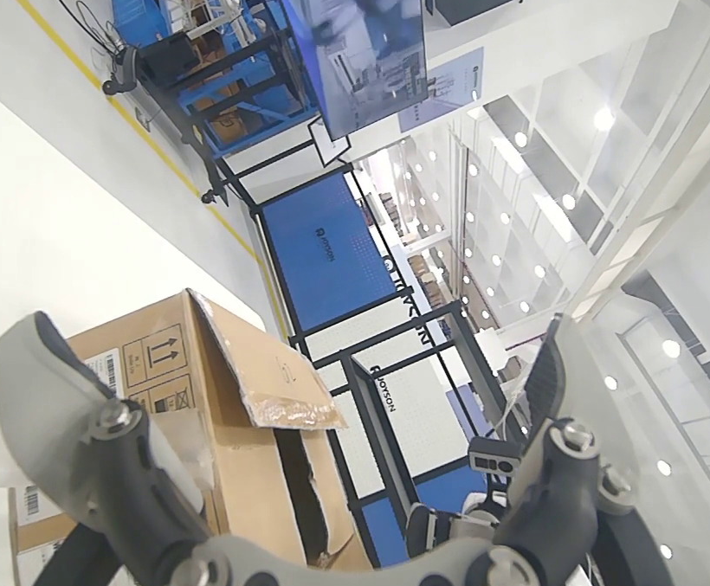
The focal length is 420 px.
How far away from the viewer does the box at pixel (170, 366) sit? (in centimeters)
27.1 centimeters
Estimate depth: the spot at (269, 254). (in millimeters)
4013 millimeters
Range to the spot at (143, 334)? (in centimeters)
28.5 centimeters
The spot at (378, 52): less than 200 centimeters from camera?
No
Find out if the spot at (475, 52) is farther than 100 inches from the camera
Yes
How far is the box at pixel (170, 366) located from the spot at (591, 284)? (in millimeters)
5795 millimeters
